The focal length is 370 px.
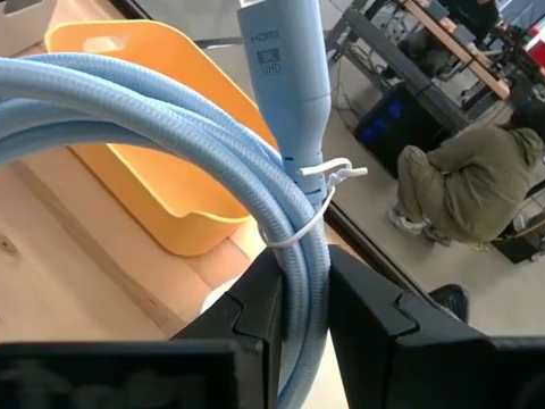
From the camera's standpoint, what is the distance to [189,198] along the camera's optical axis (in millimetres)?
347

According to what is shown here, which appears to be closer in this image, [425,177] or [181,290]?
[181,290]

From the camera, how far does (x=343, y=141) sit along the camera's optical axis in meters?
2.547

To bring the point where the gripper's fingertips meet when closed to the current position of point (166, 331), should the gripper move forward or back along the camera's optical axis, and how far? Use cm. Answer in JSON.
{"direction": "forward", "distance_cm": 15.8}

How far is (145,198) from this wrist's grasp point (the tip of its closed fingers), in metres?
0.197

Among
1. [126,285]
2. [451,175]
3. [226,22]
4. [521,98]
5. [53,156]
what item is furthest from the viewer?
[226,22]

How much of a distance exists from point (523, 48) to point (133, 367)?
129.04 inches

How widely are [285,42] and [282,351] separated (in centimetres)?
7.2

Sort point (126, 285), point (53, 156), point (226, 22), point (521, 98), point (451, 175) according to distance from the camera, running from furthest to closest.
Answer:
point (226, 22) → point (521, 98) → point (451, 175) → point (53, 156) → point (126, 285)

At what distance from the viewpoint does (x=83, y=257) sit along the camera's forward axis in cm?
26.4

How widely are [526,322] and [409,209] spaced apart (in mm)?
1159

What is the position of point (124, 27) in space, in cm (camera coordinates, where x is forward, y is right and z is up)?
(32.2, -13.0, 15.5)

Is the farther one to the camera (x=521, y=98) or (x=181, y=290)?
(x=521, y=98)

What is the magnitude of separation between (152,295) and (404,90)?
2.440 meters

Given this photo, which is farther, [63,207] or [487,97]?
[487,97]

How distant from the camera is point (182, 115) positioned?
0.082 metres

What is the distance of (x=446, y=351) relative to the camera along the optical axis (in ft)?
0.156

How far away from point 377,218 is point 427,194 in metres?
0.320

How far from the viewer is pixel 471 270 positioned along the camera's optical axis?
7.885 feet

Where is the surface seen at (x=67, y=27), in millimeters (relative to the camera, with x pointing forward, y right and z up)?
(276, -155, 134)

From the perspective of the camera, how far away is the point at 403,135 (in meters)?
2.481

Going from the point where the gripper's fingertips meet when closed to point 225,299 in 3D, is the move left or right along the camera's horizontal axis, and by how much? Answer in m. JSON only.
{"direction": "left", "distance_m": 0.021}

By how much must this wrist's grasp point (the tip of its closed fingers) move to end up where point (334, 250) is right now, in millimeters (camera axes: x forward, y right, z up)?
(-7, 6, 5)

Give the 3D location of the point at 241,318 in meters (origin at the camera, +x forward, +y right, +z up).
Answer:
(0.065, -0.005, -0.020)

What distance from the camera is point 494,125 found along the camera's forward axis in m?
1.827

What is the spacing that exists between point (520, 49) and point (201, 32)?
7.148 feet

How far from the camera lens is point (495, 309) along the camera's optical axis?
2287 millimetres
